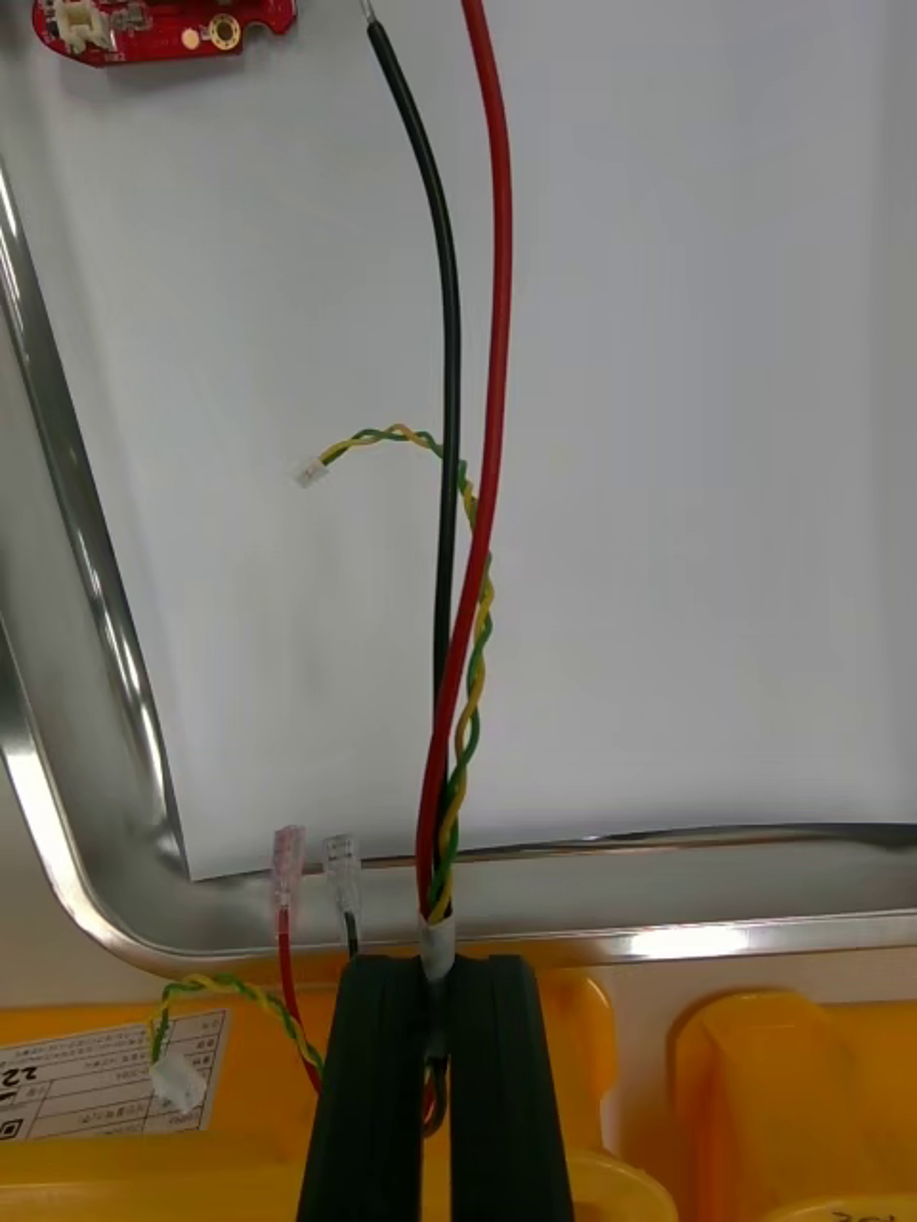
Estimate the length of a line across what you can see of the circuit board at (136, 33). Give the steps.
Actual size ≈ 4.8 cm
Edge pixels: (37, 33), (283, 33)
Size in pixels = 283 - 37 = 246 px
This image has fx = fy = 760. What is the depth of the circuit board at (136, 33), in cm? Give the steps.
Depth = focal length · actual size / size in pixels = 760 · 4.8 / 246 = 14.8 cm
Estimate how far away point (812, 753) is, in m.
0.198
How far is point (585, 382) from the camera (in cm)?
17.3
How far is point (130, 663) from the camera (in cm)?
20.0
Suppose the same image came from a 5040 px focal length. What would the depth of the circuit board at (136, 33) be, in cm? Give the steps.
Depth = focal length · actual size / size in pixels = 5040 · 4.8 / 246 = 98.3 cm
